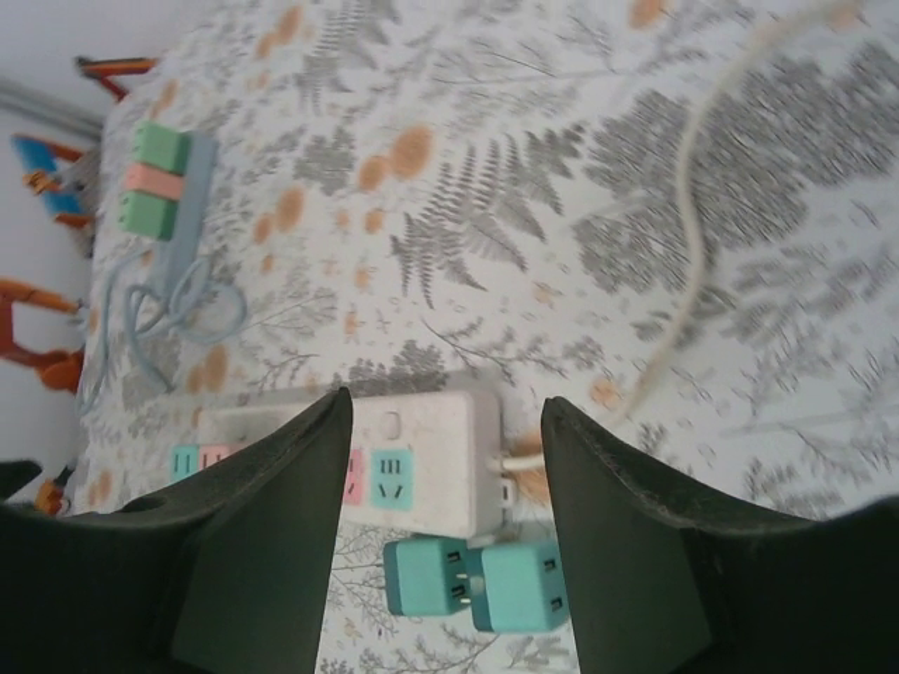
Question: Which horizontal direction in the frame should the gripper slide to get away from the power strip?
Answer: right

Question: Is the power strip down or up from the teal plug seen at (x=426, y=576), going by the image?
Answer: up

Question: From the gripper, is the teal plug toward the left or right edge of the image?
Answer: left

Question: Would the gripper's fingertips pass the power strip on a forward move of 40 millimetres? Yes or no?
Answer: no

